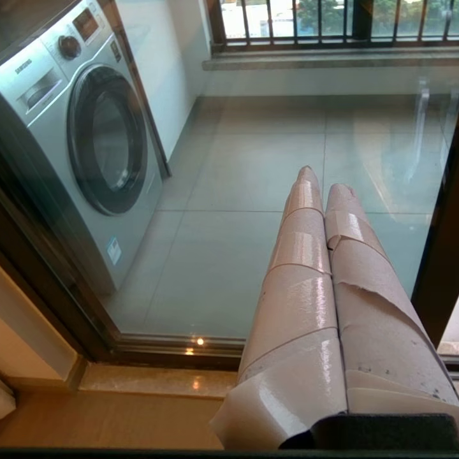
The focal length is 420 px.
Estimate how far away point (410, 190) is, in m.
0.69
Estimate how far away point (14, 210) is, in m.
0.80
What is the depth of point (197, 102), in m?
0.64
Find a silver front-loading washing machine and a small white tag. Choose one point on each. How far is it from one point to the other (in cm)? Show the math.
Silver front-loading washing machine: at (53, 97), depth ≈ 67.5 cm
Small white tag: at (112, 249), depth ≈ 95.3 cm
Gap across the image ≈ 25.6 cm
Depth gap = 95.3 - 67.5 = 27.8 cm
Total distance = √(gap across the image² + depth gap²) = √(25.6² + 27.8²) = 37.8 cm
